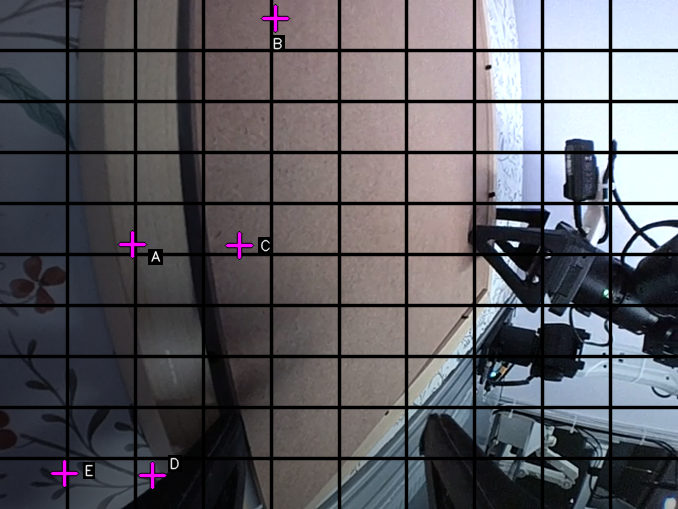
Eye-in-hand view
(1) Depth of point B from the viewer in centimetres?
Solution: 9.9
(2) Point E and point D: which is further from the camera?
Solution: point D
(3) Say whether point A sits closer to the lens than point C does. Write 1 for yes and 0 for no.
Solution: 1
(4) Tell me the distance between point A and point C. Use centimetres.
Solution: 3.5
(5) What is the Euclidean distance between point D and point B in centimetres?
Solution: 16.0
